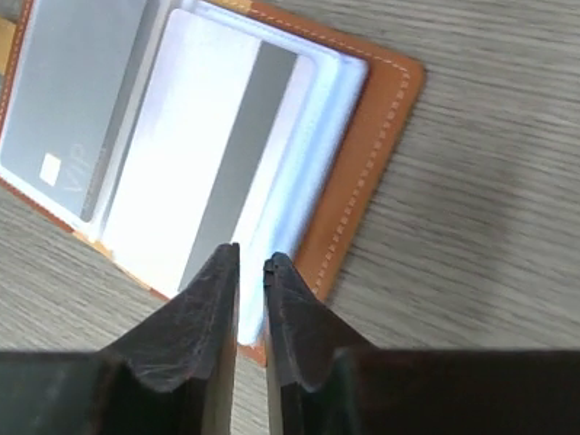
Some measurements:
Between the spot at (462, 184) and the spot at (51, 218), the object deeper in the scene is the spot at (51, 218).
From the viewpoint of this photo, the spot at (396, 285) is 0.165 m away.
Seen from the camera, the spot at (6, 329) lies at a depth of 0.245 m.
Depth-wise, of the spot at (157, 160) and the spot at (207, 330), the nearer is the spot at (207, 330).
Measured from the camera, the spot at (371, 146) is 0.159 m away.
